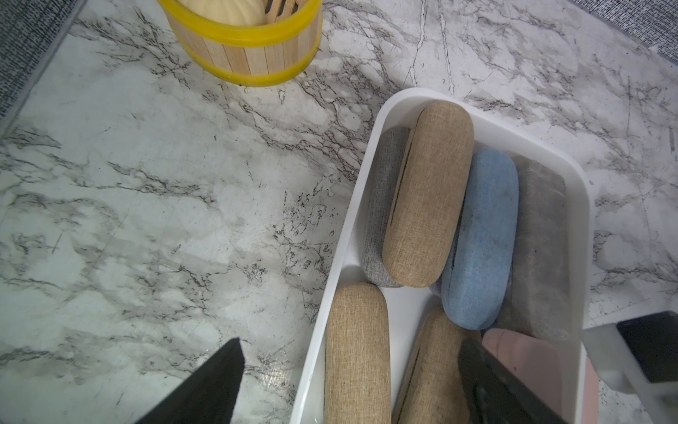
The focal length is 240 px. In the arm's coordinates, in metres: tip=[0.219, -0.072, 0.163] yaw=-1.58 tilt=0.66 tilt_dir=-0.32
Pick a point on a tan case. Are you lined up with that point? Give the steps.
Tan case: pixel (355, 353)
Going straight down, the gripper lands at: (319, 305)
Offset right in the image ~ 0.036 m
Offset up in the image ~ -0.044 m
Image right, in the arm's axes = (cos(yaw), sin(yaw)) = (cos(-1.58), sin(-1.58)) = (-0.009, -1.000)
Image up, in the arm's axes = (-sin(yaw), cos(yaw)) = (1.000, -0.009)
Move = offset right * image right + offset up * image up = 0.036 * (-0.009, -1.000) + (-0.044) * (1.000, -0.009) = (-0.044, -0.036) m
Target = tip + move = (0.219, -0.072) + (-0.044, -0.036) = (0.175, -0.108) m
Length of the move = sqrt((-0.044)**2 + (-0.036)**2) = 0.057 m
Lined up (within 0.02 m)? 0.057 >= 0.02, so no
